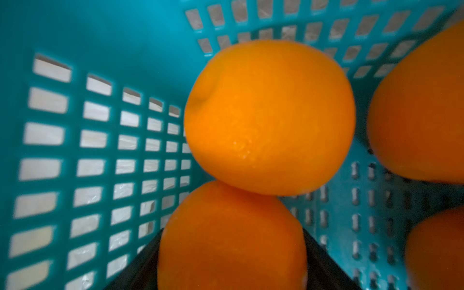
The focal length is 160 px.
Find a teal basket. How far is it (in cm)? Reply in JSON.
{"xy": [102, 63], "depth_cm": 6.9}
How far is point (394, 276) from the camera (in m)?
0.10
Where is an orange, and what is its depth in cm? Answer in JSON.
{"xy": [416, 110], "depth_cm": 6.2}
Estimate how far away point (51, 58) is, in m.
0.06
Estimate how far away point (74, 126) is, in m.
0.06
